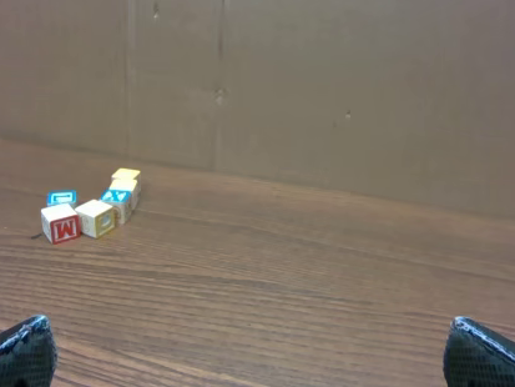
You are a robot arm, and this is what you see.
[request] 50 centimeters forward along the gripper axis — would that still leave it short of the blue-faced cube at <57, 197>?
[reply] No.
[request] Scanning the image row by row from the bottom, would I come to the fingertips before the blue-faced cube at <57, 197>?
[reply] Yes.
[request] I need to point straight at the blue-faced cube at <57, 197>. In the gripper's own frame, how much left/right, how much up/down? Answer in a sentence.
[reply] Move the gripper 22.1 centimeters to the left and 13.0 centimeters down.
